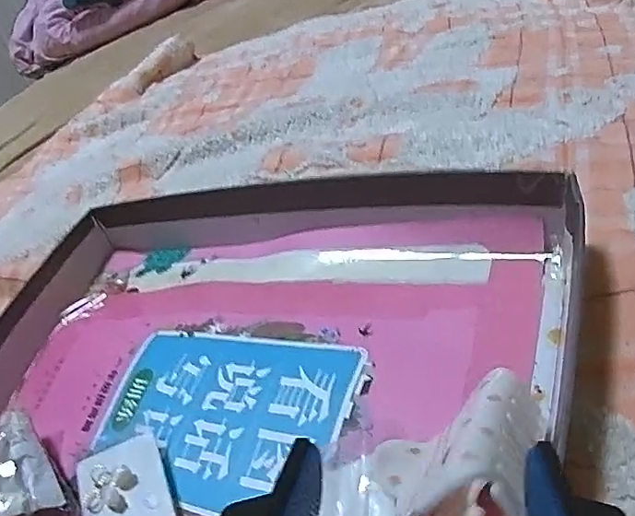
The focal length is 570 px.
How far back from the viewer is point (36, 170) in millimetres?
649

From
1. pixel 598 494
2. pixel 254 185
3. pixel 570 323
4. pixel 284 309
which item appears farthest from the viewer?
pixel 254 185

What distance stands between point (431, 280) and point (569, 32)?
350 mm

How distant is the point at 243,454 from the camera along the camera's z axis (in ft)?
0.692

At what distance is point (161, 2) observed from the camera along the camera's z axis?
4.590ft

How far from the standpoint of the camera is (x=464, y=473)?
0.122 m

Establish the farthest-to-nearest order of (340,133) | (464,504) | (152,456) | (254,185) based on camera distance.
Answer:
(340,133) > (254,185) > (152,456) > (464,504)

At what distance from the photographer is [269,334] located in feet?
0.846

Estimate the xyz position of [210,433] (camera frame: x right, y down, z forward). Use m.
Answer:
(-0.046, 0.071, 0.223)

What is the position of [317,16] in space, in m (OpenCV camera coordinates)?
(-0.012, -0.357, 0.785)

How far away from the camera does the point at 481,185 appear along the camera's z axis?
0.246m

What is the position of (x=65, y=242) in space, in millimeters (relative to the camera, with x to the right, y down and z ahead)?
(-168, -13, 349)

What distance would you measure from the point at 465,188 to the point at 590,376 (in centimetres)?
10.5

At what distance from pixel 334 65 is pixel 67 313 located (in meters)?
0.349

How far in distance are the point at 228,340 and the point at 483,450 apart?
0.527 ft

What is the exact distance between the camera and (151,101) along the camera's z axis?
2.125 feet

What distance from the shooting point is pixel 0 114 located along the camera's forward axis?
4.345ft

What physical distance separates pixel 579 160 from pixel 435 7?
397mm

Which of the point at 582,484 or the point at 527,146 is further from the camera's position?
the point at 527,146

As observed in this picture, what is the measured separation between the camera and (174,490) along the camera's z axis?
20.8cm

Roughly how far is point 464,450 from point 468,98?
325 millimetres

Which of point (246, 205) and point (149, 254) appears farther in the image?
point (149, 254)

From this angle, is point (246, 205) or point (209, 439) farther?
point (246, 205)
